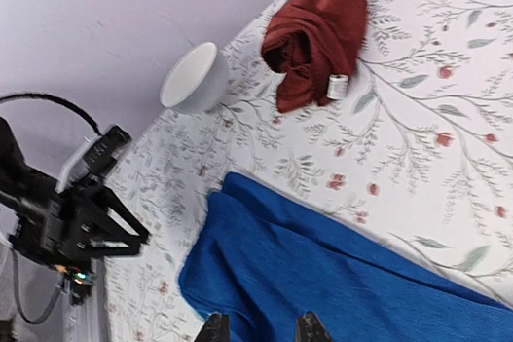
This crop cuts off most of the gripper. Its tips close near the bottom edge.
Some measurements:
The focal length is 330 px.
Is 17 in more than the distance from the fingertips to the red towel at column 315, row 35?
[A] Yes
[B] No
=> [A] Yes
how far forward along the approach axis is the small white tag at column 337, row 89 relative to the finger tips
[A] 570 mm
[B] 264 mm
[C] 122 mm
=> [B] 264 mm
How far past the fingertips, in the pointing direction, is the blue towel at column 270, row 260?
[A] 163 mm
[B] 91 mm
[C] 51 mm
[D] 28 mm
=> [A] 163 mm
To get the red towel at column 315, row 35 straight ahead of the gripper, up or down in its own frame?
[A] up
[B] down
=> [A] up
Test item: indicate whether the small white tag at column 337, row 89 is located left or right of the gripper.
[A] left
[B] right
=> [B] right
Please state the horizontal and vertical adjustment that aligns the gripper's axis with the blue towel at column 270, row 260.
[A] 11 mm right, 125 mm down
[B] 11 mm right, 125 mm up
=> [A] 11 mm right, 125 mm down
